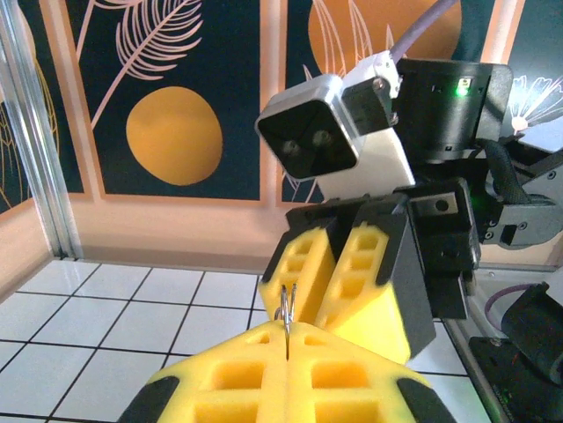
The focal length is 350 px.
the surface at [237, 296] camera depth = 58.3 cm
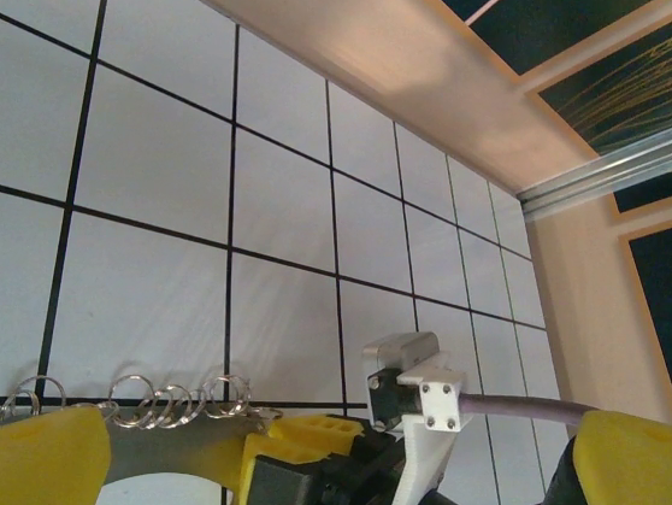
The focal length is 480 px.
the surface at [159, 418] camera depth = 25.1 cm
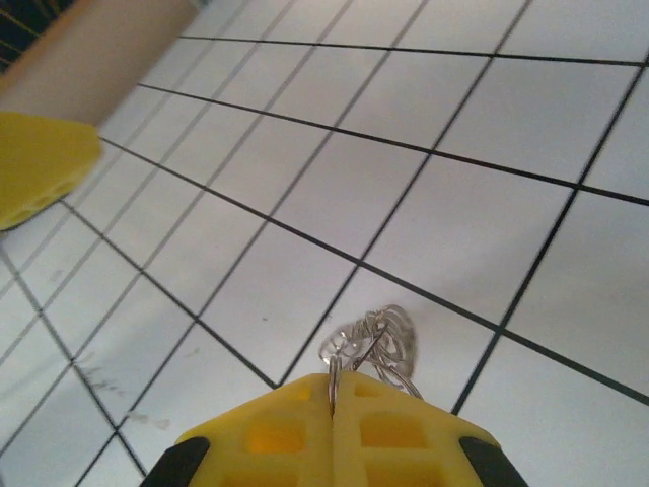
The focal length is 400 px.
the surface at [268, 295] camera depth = 30.0 cm
